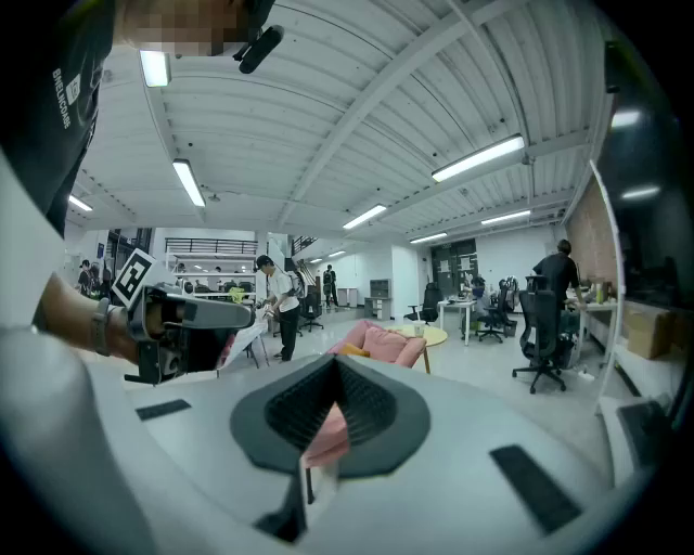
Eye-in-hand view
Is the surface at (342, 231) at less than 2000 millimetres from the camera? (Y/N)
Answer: N
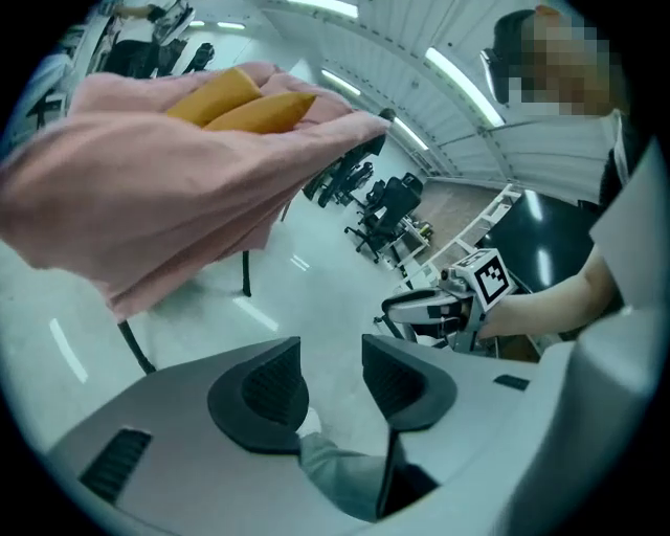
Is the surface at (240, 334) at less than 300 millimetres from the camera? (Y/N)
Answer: N
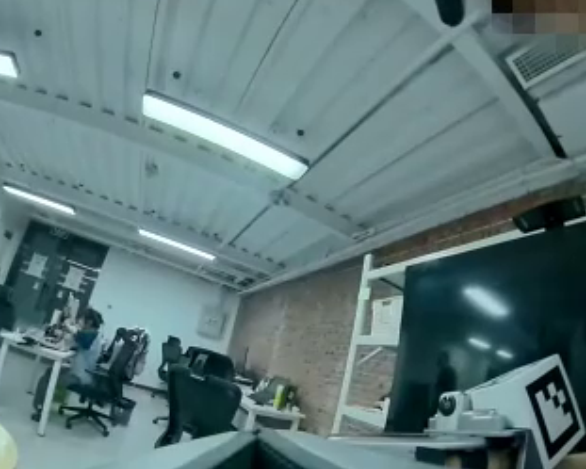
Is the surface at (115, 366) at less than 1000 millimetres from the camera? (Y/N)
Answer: N
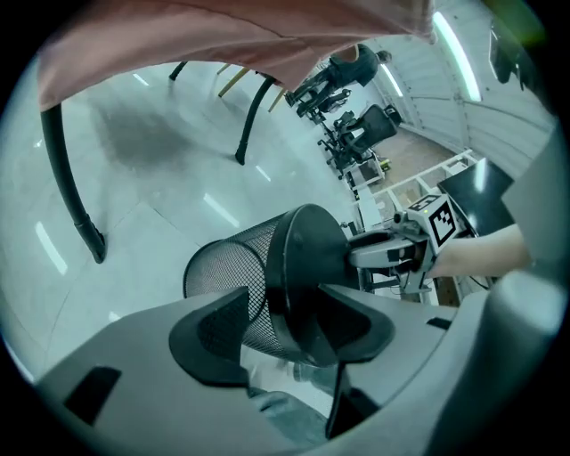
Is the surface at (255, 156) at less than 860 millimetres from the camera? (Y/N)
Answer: Y
